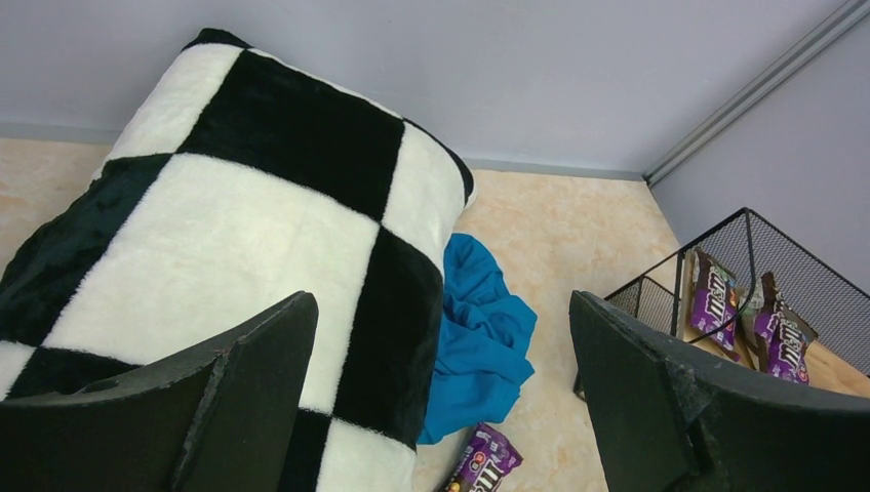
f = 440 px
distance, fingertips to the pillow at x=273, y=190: 0.218 meters
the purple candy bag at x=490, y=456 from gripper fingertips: 0.363 meters
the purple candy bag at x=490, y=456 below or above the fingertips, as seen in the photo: below
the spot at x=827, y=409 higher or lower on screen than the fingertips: lower
